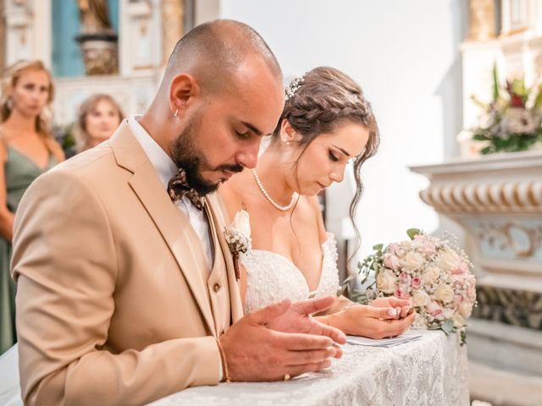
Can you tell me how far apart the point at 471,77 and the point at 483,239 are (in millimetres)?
1326

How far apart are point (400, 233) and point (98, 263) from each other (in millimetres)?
4198

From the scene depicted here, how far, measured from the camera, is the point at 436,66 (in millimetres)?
5332

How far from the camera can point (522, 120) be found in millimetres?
4289

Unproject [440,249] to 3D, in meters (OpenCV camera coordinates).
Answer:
(0.59, 0.16, 2.26)

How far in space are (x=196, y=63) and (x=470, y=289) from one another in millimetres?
1263

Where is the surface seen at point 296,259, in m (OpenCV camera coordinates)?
(0.10, 0.22, 2.55)

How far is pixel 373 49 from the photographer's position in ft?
18.0

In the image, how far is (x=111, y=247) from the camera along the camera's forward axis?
1329 mm

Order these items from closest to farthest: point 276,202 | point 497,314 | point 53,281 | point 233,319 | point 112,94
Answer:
1. point 53,281
2. point 233,319
3. point 276,202
4. point 497,314
5. point 112,94

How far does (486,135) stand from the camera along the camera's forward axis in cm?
451

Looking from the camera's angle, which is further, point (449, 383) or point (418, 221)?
point (418, 221)

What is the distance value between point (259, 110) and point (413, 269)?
976mm

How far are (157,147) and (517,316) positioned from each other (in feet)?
12.4

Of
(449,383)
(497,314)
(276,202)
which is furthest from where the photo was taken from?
(497,314)

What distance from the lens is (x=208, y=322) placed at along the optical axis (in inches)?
57.7

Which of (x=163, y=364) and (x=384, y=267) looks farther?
(x=384, y=267)

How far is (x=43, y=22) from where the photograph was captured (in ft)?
27.6

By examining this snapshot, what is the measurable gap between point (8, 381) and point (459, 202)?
11.4 feet

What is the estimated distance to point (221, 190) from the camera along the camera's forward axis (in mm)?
2283

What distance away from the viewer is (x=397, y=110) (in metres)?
5.40

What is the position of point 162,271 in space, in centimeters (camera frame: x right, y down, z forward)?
(-23, 15, 140)

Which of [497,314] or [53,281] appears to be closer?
[53,281]
